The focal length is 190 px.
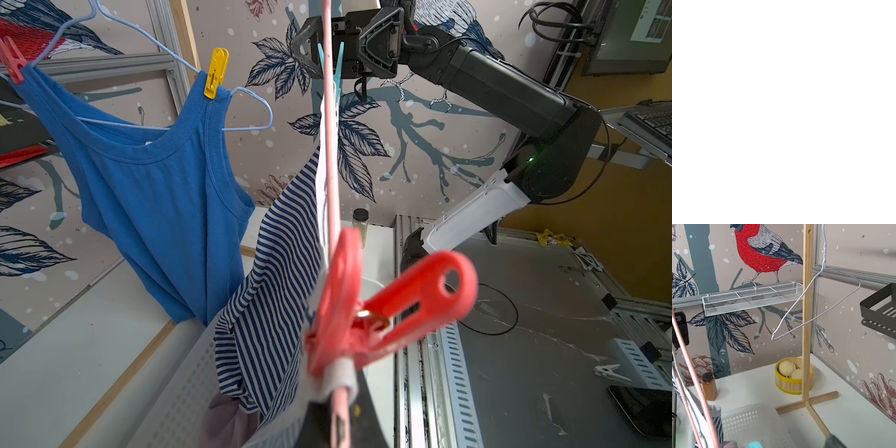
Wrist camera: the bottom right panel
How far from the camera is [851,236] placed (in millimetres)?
783

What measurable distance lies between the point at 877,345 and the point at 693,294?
74.2 centimetres

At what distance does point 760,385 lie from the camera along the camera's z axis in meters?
0.86

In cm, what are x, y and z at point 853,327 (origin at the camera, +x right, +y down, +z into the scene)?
(27.5, -3.4, 88.1)

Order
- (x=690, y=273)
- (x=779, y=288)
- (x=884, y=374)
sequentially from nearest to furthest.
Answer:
(x=690, y=273)
(x=884, y=374)
(x=779, y=288)

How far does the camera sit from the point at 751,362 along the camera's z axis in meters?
1.02

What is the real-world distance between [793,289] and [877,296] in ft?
1.30

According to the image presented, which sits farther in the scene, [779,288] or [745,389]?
[779,288]

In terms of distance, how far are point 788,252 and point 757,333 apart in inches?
15.17

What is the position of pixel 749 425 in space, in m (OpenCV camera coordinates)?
(-0.113, 0.266, 0.607)

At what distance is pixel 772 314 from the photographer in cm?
98.2

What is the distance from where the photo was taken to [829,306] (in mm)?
970

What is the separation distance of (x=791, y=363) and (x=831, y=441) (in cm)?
81.5

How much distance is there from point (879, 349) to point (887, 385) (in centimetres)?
12.1

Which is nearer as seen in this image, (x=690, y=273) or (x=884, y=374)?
(x=690, y=273)

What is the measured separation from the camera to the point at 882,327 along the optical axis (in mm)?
561

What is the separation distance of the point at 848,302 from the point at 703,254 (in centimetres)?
62.4

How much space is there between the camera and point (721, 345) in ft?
2.99

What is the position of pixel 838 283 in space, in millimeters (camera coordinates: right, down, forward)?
(217, -207, 886)

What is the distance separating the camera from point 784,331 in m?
1.05

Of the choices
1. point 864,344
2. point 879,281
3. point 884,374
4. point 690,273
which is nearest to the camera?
point 879,281

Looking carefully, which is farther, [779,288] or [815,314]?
[815,314]

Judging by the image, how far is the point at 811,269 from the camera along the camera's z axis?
584mm
